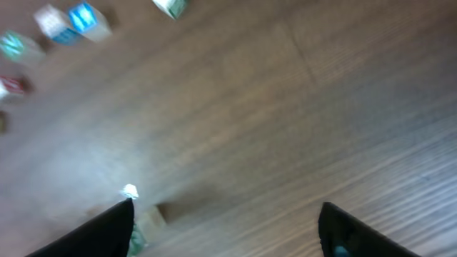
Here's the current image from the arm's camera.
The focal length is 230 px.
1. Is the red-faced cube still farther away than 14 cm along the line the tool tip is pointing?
yep
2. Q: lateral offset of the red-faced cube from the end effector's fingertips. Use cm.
31.2 cm to the left
